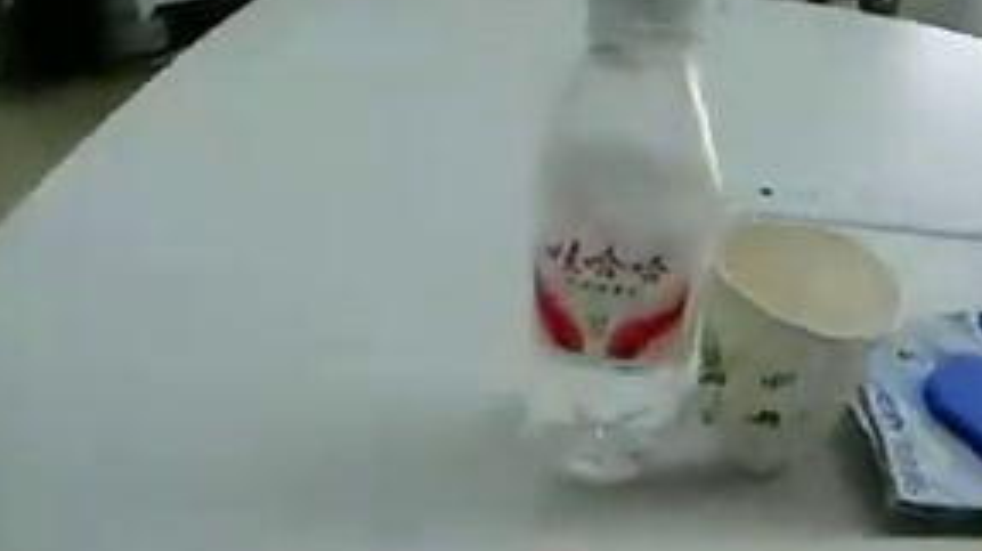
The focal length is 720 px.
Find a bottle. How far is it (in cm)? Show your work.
Location: (627, 200)
Edges: (538, 212), (716, 225)
Size in pixels = √((716 − 538)² + (225 − 212)²) = 178 px
True size ≈ 4.8 cm
Depth = focal length × true size ÷ size in pixels = 720 × 4.8 ÷ 178 = 19.4 cm
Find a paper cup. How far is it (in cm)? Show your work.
Location: (802, 296)
Edges: (769, 472), (817, 231)
Size in pixels = √((817 − 769)² + (472 − 231)²) = 246 px
True size ≈ 9.0 cm
Depth = focal length × true size ÷ size in pixels = 720 × 9.0 ÷ 246 = 26.3 cm
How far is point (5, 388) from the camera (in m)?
0.269
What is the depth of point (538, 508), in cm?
25.0
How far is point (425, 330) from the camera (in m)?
0.318
